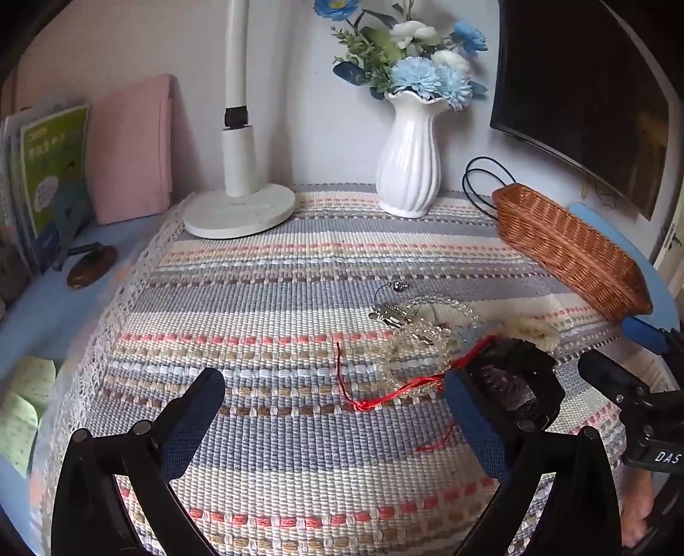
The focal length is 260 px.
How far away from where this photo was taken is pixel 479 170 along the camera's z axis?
435 millimetres

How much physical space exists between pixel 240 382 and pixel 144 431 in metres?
0.105

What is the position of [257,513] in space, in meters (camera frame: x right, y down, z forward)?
(-0.041, 0.116, 0.098)

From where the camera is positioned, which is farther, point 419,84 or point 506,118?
point 506,118

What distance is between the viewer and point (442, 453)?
0.128 meters

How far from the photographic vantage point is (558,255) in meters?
0.247

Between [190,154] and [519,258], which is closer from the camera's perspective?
[519,258]

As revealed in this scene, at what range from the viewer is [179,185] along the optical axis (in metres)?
0.395

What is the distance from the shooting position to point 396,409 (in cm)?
15.3

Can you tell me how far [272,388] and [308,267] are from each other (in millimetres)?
128

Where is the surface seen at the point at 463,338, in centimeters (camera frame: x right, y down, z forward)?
(10.5, 3.8, 19.7)

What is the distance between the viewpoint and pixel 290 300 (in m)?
0.220

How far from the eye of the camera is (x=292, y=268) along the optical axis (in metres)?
0.252

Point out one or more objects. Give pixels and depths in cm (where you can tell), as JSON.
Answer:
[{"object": "red cord", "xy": [385, 396]}, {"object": "clear bead bracelet", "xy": [411, 342]}, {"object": "striped woven mat", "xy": [278, 278], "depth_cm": 24.0}]

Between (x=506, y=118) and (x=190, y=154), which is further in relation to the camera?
(x=190, y=154)

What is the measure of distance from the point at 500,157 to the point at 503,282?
351 mm

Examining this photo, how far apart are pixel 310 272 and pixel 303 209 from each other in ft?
0.472

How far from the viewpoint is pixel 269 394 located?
0.156m
